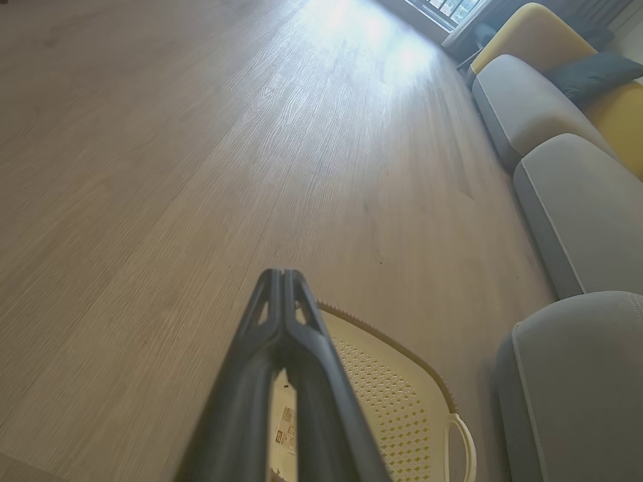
Between the spot at pixel x=478, y=119 and the basket at x=387, y=390, the one that lies farther from the camera is the spot at pixel x=478, y=119.
In this image, the depth of the spot at pixel x=6, y=189 is roughly 20.0 in.
Between the spot at pixel x=487, y=97 and the spot at pixel x=141, y=184, the greater distance from the camera belongs to the spot at pixel x=487, y=97.
